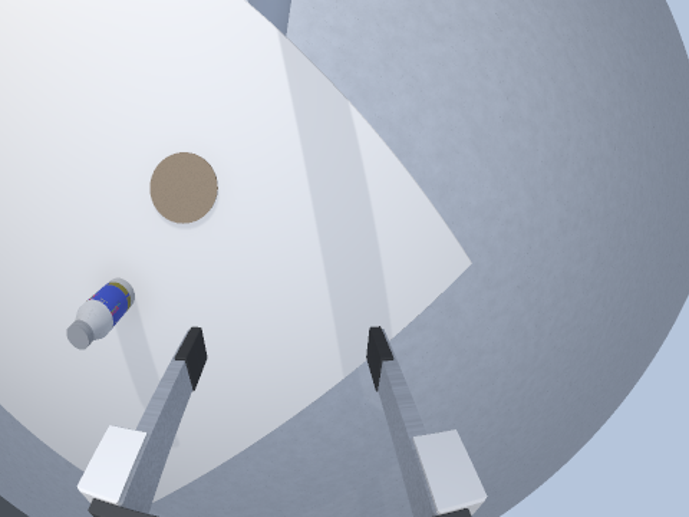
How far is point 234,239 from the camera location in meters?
0.361

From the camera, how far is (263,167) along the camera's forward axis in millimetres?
345

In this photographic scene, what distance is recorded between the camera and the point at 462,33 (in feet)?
3.248

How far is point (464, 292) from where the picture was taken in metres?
1.330

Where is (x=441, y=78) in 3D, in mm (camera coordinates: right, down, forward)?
(387, -685, 1031)

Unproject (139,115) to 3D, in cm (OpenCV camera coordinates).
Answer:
(-23.9, -17.2, 28.9)

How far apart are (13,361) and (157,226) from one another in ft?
1.447

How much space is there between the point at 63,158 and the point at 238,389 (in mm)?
418

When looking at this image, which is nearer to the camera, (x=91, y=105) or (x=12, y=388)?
(x=91, y=105)

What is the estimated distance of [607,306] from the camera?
173.8cm

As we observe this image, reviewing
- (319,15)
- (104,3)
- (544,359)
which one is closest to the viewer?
(104,3)

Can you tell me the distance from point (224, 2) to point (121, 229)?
31.4cm

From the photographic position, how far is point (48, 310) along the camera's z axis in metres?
0.318

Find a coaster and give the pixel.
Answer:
(184, 187)

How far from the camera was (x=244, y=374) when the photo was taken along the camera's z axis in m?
0.420

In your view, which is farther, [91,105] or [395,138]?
[395,138]

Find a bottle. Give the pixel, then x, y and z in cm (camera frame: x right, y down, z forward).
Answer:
[101,313], at (-26.2, 6.1, 26.3)

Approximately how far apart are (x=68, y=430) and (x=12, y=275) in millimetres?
339

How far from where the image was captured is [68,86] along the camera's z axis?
0.805 ft
